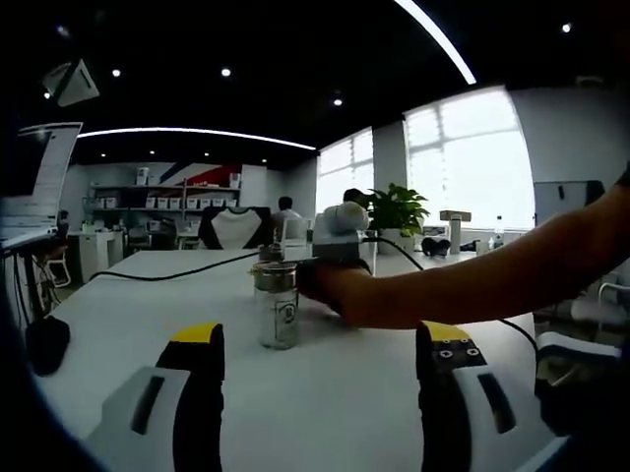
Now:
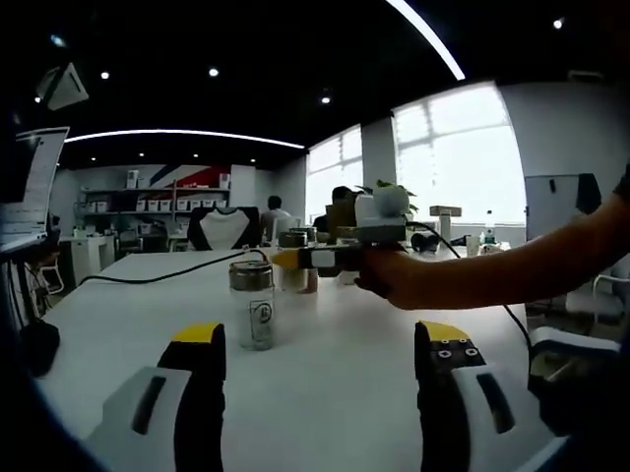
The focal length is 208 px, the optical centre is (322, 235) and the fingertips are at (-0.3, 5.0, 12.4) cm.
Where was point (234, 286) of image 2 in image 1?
[258, 286]
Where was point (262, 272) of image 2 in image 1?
[287, 273]
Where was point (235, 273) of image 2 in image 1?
[261, 274]
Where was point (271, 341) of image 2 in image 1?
[293, 341]
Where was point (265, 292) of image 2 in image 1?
[289, 293]
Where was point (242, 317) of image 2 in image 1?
[266, 316]
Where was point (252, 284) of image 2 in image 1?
[277, 285]
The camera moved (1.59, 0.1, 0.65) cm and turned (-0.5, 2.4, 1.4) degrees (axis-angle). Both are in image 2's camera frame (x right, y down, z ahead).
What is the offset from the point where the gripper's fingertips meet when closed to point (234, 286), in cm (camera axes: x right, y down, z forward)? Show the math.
Match in image 1: (258, 286)
Lens distortion: too large to triangulate
Depth by eye ≈ 17.7 cm
Right of the camera ≈ -8.1 cm
Down from the camera ≈ 4.8 cm
From the fingertips = (right, down, depth) − fingertips = (-8.1, 4.8, 17.7) − (-0.3, 5.0, 12.4) = (-7.8, -0.2, 5.3) cm
Between the fingers? no
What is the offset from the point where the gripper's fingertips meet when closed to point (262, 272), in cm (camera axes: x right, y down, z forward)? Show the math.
Match in image 1: (287, 273)
Lens distortion: too large to triangulate
Depth by eye ≈ 18.5 cm
Right of the camera ≈ -5.6 cm
Down from the camera ≈ 3.5 cm
From the fingertips = (right, down, depth) − fingertips = (-5.6, 3.5, 18.5) − (-0.3, 5.0, 12.4) = (-5.3, -1.5, 6.1) cm
Between the fingers? no
